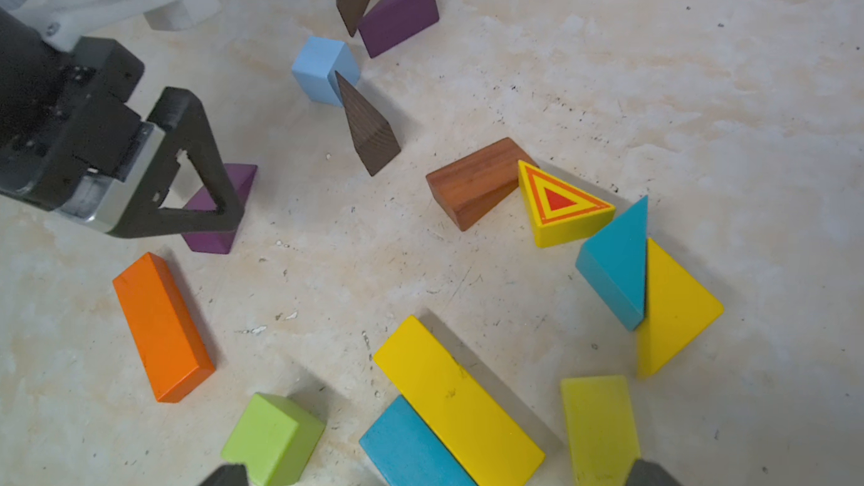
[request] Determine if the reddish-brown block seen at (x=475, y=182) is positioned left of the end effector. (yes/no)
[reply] no
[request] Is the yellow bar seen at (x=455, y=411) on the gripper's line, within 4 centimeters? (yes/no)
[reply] no
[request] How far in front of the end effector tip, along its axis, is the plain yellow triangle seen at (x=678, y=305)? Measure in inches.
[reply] 3.4 inches
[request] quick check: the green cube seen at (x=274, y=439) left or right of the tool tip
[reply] left
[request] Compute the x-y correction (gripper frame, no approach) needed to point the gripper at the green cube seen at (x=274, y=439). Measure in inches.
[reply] left by 3.1 inches, down by 3.0 inches
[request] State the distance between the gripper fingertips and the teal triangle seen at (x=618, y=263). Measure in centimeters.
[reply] 13.2 centimeters
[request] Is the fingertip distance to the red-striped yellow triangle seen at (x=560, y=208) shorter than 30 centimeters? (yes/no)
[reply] yes
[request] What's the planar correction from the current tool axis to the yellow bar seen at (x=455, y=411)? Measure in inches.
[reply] right by 0.2 inches, down by 2.7 inches
